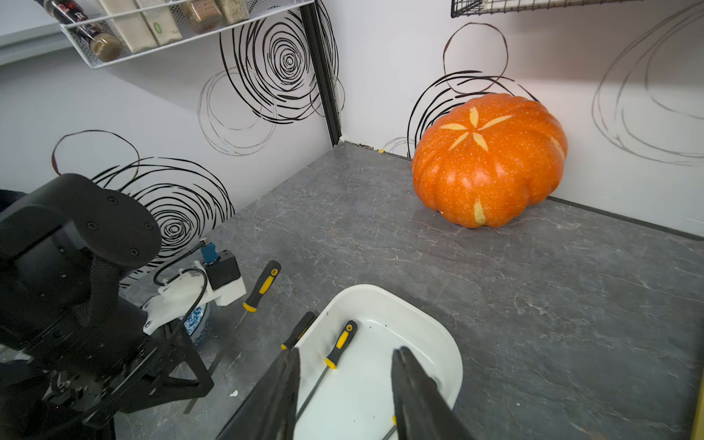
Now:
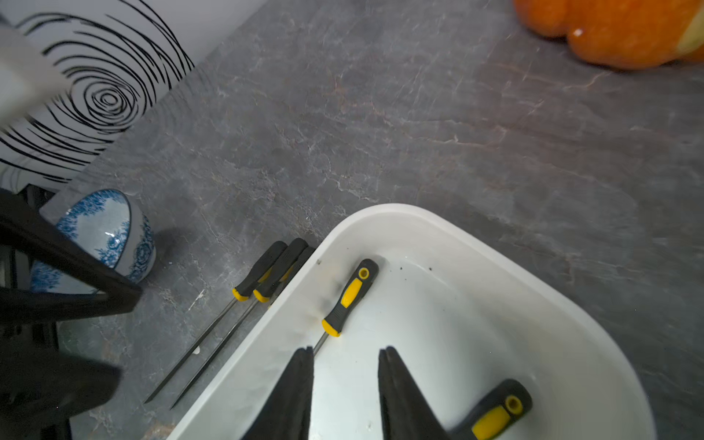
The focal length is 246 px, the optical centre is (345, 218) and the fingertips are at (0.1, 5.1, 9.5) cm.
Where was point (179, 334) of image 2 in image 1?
[221, 384]
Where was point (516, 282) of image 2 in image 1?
[430, 325]
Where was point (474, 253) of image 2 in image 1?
[409, 310]
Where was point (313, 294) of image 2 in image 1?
[321, 339]
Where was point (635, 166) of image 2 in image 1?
[478, 271]
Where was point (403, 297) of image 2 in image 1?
[372, 343]
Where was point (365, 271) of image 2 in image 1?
[350, 326]
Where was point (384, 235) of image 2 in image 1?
[360, 305]
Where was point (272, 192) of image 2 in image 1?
[291, 287]
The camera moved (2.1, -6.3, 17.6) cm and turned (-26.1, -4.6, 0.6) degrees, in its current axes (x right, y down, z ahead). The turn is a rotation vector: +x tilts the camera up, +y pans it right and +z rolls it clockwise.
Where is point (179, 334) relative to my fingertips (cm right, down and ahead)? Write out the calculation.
Same point in image 1: (221, 384)
Lens distortion: small
With the camera's turn undone = (221, 384) rotated by (26.1, 4.6, -0.6) degrees = (263, 250)
Parallax in x = 263 - 179 = 84 px
Pixels from centre = 263 - 345 = -82 px
Depth = (focal length * move right - pixels from centre * move ahead) / parallax = (246 * 2.1 - (-82) * 17.6) / 84 = (516.6 - (-1443.2)) / 84 = 1959.8 / 84 = 23.3 cm
Right of the camera ≈ -15.7 cm
Down from the camera ≈ 10.2 cm
From the fingertips = (right, down, depth) - fingertips = (-15.7, 10.2, 23.3) - (0.1, 5.1, 9.5) = (-15.8, 5.1, 13.8) cm
If I closed now, would that point be between the fingertips? no
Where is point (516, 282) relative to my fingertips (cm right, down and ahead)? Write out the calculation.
Same point in image 1: (430, 325)
Lens distortion: small, but non-square pixels can throw off triangulation
Depth by eye ≈ 12.7 cm
Right of the camera ≈ 8.9 cm
Down from the camera ≈ 3.1 cm
From the fingertips = (right, down, depth) - fingertips = (8.9, 3.1, 12.7) - (0.1, 5.1, 9.5) = (8.8, -2.0, 3.2) cm
If I closed now, would that point be between the fingertips? no
